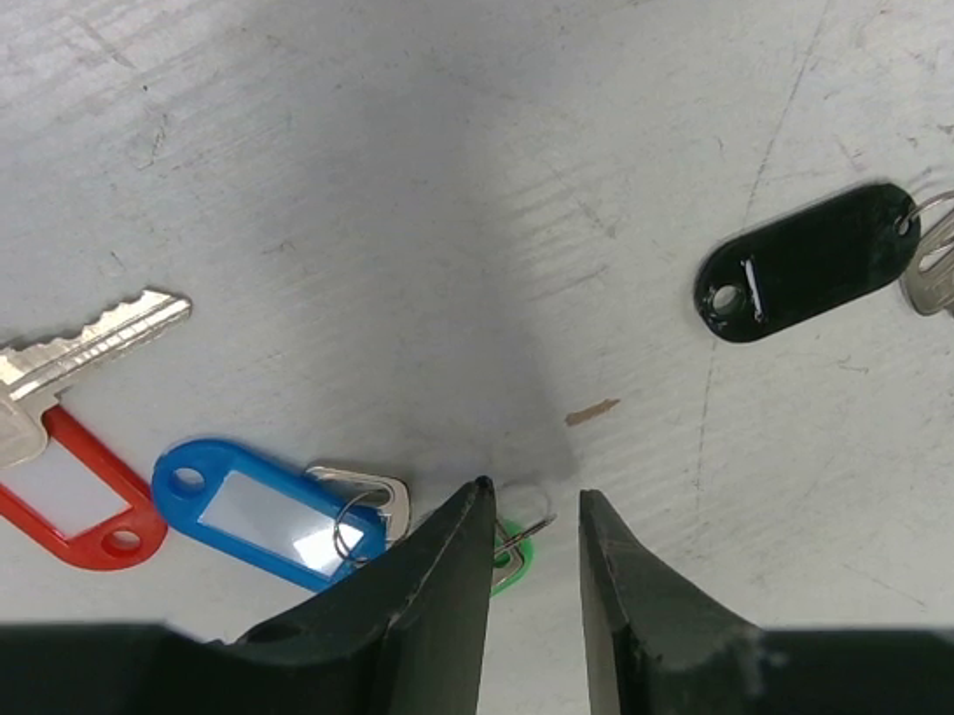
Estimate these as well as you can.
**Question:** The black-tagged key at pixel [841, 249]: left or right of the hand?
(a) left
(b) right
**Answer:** (b) right

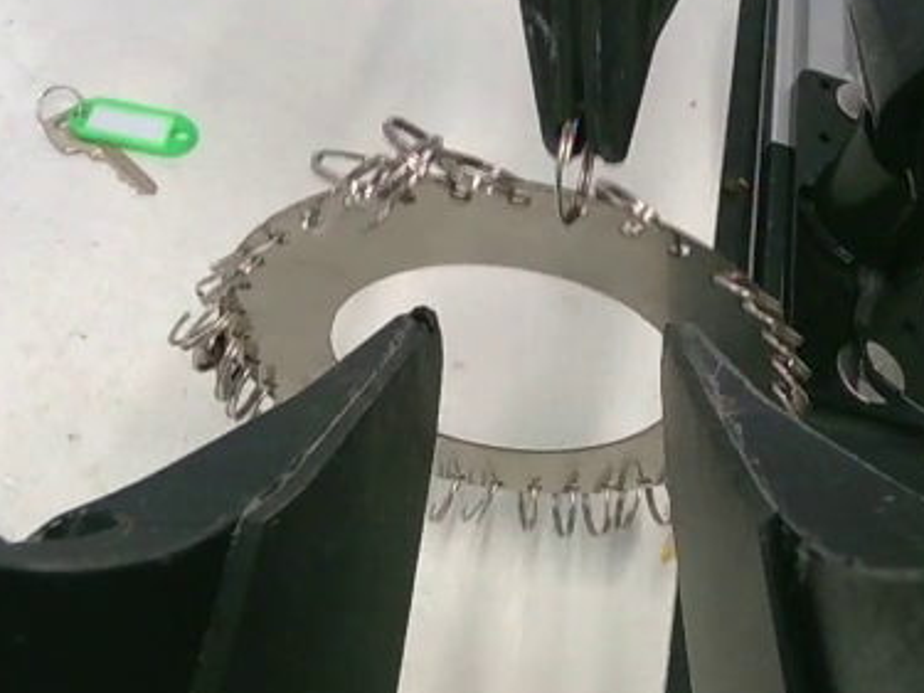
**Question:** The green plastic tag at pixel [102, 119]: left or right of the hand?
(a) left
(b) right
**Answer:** (a) left

